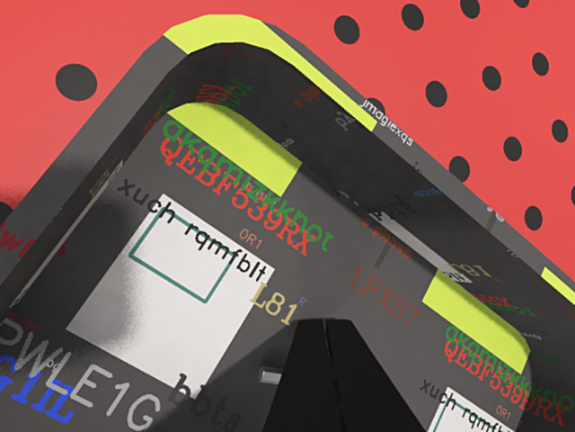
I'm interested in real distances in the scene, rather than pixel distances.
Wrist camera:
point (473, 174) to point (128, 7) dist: 124mm.
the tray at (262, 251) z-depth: 121mm.
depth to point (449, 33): 155mm.
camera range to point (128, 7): 115mm.
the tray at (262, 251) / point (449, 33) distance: 106mm.
